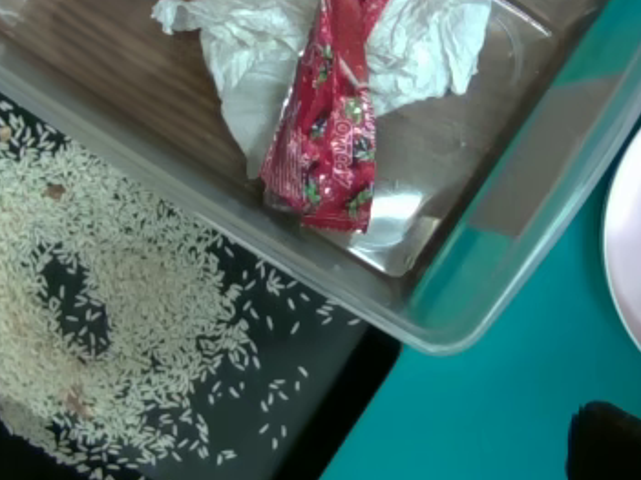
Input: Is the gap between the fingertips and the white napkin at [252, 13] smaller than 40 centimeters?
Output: yes
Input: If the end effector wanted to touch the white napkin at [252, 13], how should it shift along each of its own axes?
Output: left by 1.6 centimeters, up by 3.8 centimeters, forward by 20.1 centimeters
